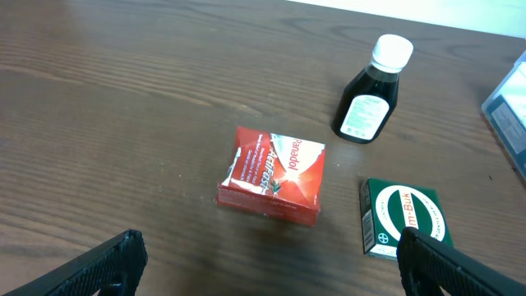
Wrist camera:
Does the end effector need a leftward or rightward shift to align with the barcode near 367,229?
Answer: Right
Gripper-to-white cap alignment offset, please.
Answer: 11.0 centimetres to the right; 4.9 centimetres up
Compute the distance along the gripper's forward axis from the finger tips to the white cap.
Answer: Approximately 17.0 centimetres
Along the line the hand is pointing, how far ahead of the fingertips does the green box near 399,205 lie?
Answer: Approximately 10.8 centimetres
7 centimetres forward along the gripper axis — would that still leave it short of the barcode near 367,229?
Answer: Yes
Gripper pointing at the red box near 271,185 with under 2.2 centimetres of offset from its axis?
Answer: No
How far forward along the tool axis does the red box near 271,185 sit relative to the gripper's fingertips?
Answer: Approximately 11.1 centimetres
